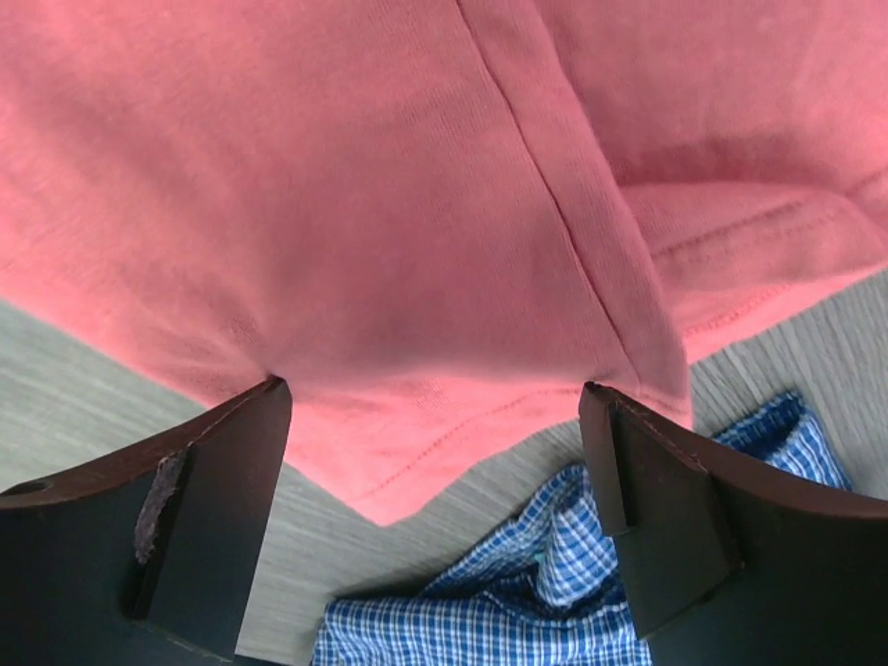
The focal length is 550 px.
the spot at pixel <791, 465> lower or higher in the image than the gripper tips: Lower.
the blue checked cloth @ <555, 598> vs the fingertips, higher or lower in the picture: Lower.
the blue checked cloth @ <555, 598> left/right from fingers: Right 45 mm.
